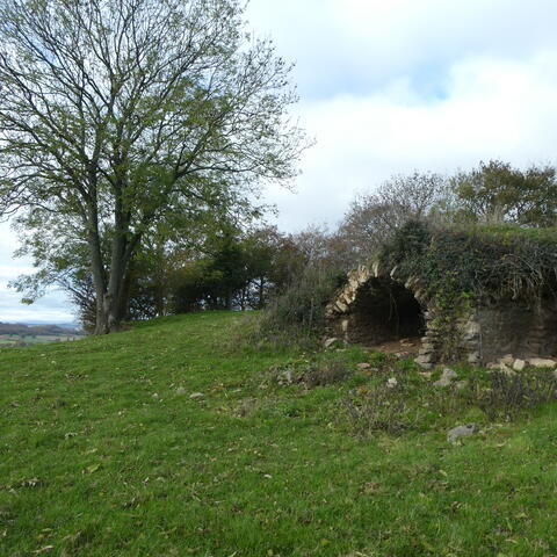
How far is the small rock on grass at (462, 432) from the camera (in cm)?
543.4
